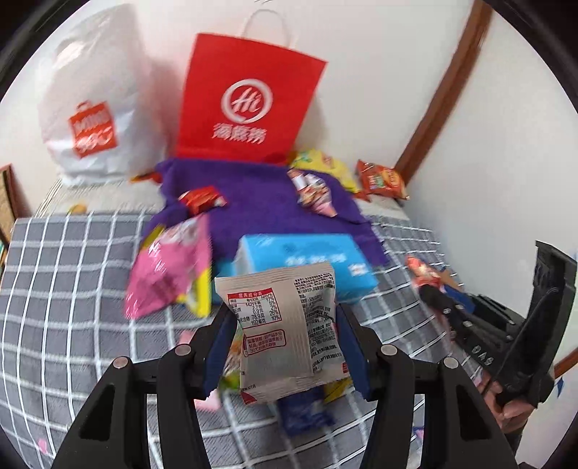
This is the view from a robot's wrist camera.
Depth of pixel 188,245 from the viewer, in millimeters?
200
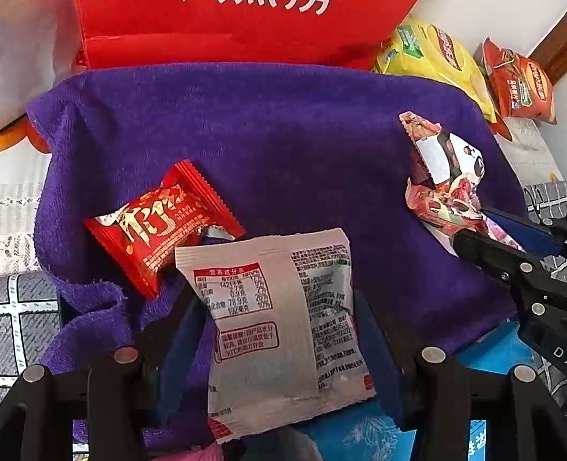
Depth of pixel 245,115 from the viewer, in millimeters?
213
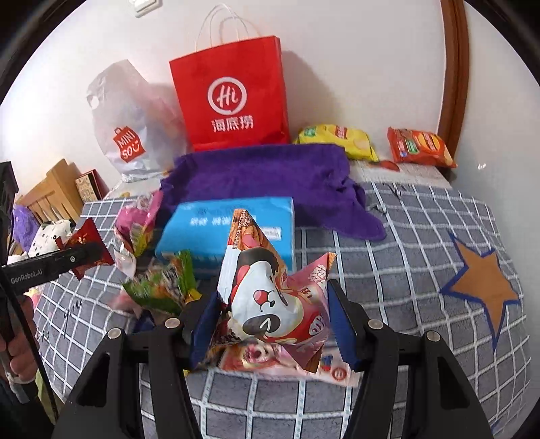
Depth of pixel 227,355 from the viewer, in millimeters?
166
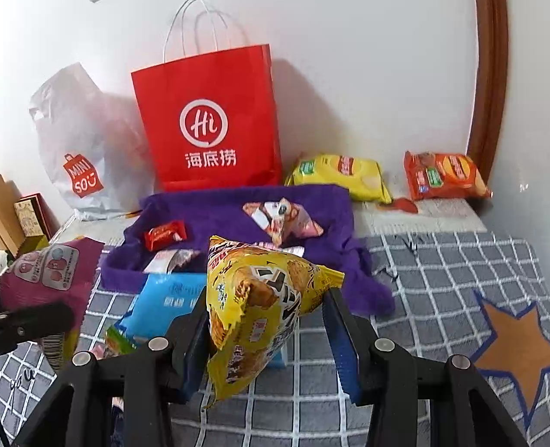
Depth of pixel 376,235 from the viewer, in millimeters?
372
